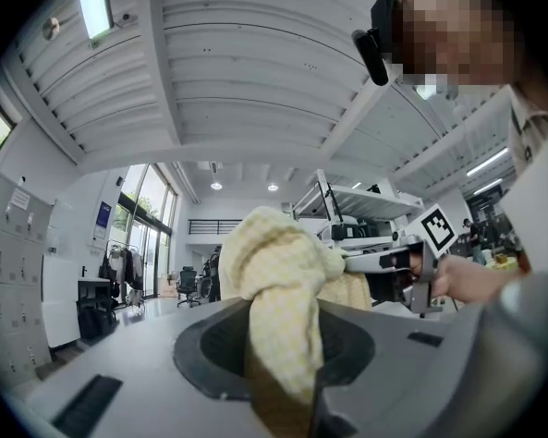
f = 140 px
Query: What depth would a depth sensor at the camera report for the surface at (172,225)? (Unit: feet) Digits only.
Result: 17.6
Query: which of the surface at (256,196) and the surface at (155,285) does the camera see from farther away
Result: surface at (256,196)
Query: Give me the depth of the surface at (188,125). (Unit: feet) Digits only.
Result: 4.4
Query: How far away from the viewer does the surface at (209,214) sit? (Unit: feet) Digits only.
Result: 23.6
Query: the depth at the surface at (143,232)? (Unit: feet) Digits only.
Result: 11.0
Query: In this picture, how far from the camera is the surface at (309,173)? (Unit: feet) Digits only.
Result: 25.1
